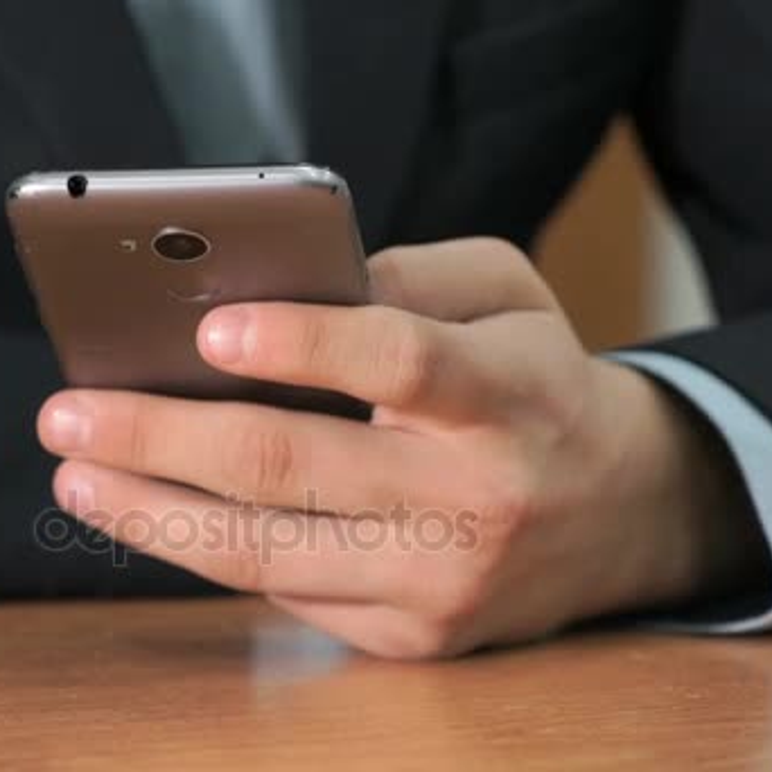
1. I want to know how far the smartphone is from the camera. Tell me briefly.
It's 49.8 cm away.
